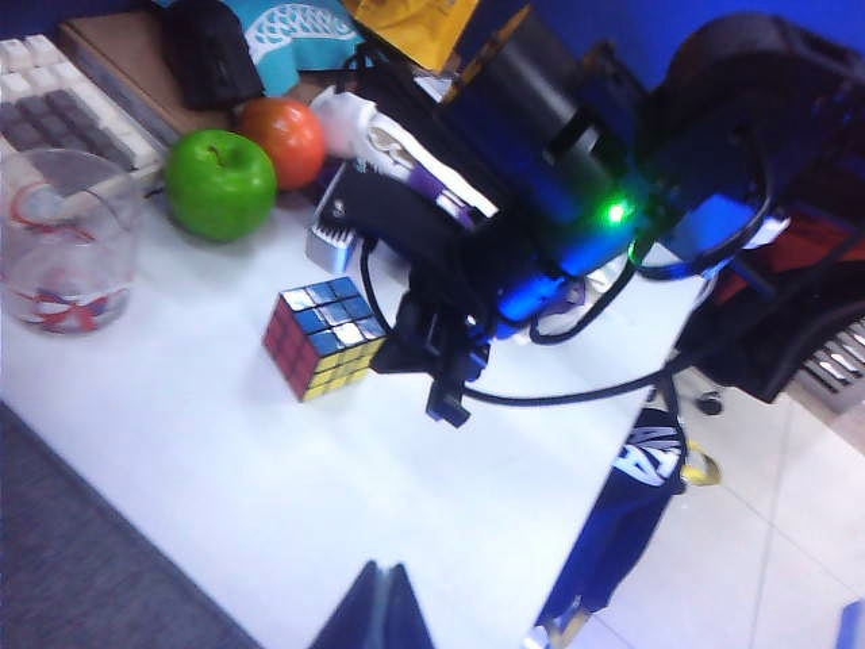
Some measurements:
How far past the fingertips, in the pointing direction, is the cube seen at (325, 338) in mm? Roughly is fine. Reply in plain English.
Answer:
Roughly 281 millimetres ahead of the tips.
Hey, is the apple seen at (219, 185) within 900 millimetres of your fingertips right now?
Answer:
yes
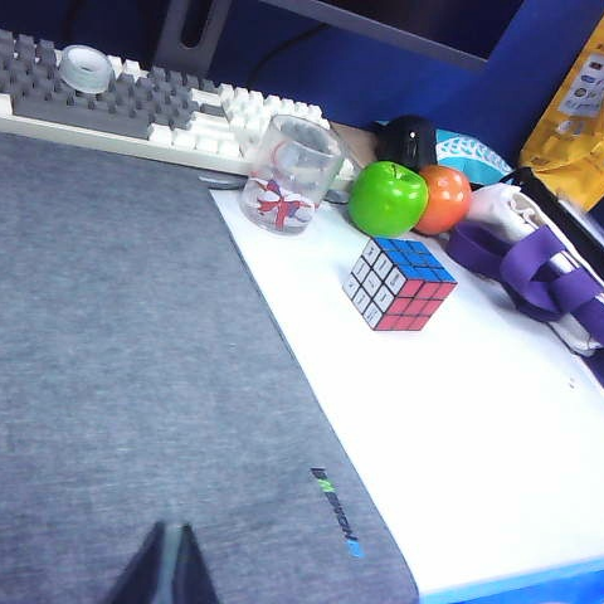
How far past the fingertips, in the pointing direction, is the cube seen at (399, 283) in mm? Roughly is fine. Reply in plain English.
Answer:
Roughly 343 millimetres ahead of the tips.
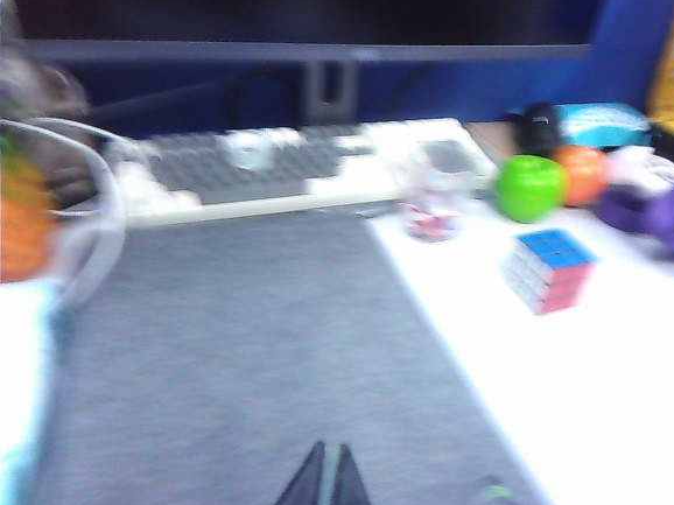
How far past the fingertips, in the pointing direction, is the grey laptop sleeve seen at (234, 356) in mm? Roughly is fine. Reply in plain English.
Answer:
Roughly 236 millimetres ahead of the tips.
